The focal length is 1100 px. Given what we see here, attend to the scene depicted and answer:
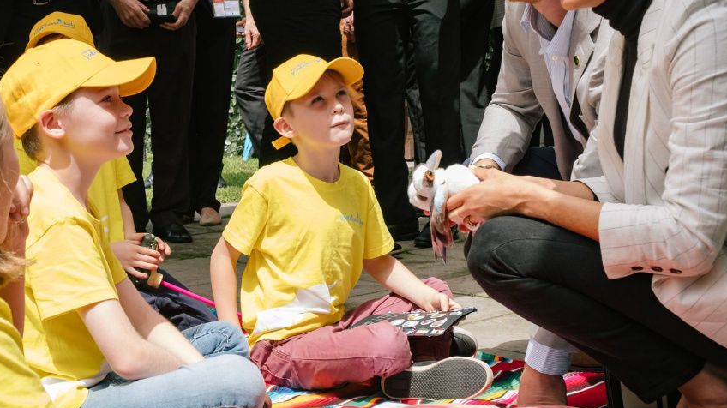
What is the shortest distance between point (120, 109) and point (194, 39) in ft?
10.1

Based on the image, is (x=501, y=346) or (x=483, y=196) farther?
(x=501, y=346)

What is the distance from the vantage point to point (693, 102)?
2.24 metres

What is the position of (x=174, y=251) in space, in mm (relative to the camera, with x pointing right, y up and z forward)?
(-934, -236, 5422)

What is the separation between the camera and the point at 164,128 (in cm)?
564

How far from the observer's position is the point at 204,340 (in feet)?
9.78

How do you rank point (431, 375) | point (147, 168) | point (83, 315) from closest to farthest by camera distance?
1. point (83, 315)
2. point (431, 375)
3. point (147, 168)

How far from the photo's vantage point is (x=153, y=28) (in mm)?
5523

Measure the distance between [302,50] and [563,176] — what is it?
1.98 meters

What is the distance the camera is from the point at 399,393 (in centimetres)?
316

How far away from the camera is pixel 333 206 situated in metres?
3.43

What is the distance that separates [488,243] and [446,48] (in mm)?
2826

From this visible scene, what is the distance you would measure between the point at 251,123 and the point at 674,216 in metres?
5.31

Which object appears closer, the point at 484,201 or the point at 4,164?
the point at 4,164

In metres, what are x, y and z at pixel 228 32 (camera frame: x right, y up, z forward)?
(-0.77, 0.98, 6.23)

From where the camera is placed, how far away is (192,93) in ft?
19.4

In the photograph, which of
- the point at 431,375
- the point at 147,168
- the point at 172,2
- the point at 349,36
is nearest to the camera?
the point at 431,375

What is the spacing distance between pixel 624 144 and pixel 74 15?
106 inches

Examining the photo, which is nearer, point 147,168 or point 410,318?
point 410,318

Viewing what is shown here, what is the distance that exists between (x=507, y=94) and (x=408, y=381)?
0.91m

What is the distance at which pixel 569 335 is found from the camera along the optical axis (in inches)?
98.9

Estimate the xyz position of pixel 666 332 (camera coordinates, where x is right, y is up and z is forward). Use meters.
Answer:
(0.65, -0.27, 2.42)

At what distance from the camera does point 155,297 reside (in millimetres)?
3354
